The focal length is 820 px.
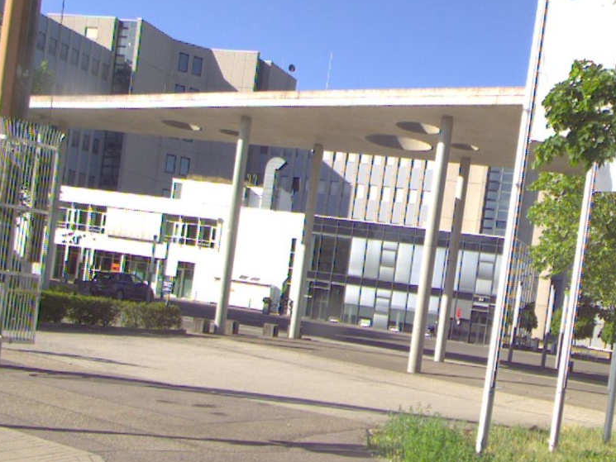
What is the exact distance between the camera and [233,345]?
2699 cm

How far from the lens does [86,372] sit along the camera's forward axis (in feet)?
45.4

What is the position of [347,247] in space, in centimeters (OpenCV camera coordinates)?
(365, 145, 7355)

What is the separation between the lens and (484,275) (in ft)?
197

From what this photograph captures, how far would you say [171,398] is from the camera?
11.4 m

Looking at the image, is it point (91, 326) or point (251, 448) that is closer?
point (251, 448)

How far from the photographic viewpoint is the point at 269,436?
9.09 metres

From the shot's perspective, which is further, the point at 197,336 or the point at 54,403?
the point at 197,336

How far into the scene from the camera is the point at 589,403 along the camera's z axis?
71.8ft

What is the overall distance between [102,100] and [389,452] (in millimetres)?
28233

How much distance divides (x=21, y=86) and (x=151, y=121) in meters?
22.4

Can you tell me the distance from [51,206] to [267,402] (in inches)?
165

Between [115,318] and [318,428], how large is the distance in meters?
17.6

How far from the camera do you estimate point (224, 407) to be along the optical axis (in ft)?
36.6

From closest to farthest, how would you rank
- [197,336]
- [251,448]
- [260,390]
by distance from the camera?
[251,448] → [260,390] → [197,336]

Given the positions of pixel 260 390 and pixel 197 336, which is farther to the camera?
pixel 197 336

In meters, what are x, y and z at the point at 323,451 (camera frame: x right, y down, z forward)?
(0.16, 2.22, 8.41)

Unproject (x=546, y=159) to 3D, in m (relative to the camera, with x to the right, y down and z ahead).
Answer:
(2.32, -0.67, 7.80)

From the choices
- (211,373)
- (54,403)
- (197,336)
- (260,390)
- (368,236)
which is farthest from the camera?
(368,236)

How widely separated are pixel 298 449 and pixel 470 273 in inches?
2104

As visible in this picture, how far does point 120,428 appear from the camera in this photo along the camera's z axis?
881cm

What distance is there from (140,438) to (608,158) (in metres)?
5.21

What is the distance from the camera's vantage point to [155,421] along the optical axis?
9347mm
